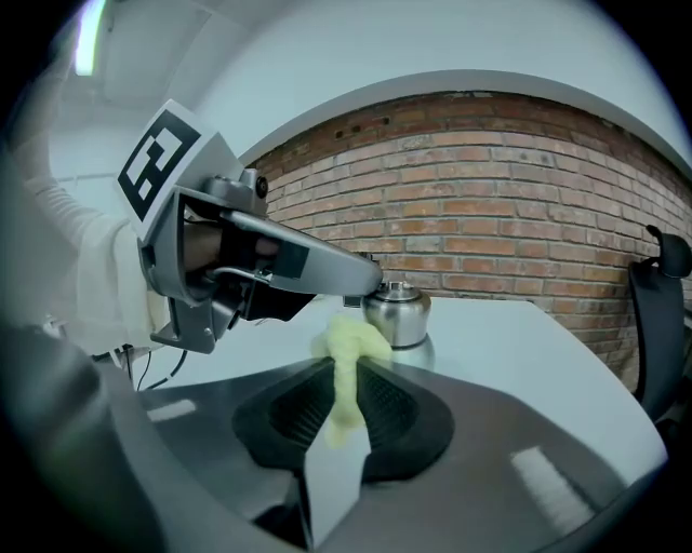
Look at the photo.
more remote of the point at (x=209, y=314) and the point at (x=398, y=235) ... point at (x=398, y=235)
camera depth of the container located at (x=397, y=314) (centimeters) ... 10.2
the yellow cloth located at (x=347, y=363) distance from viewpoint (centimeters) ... 9.7
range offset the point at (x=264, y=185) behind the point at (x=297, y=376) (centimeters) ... 4.2
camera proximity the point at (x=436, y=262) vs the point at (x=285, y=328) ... point at (x=285, y=328)
